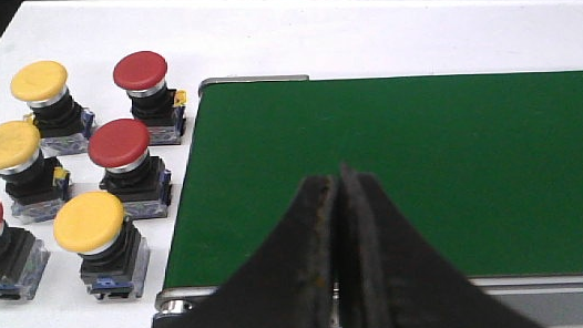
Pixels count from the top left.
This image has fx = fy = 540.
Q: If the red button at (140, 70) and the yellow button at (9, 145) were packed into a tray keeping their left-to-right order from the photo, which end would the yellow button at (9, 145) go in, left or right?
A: left
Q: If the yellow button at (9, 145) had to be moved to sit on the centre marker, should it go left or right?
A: right
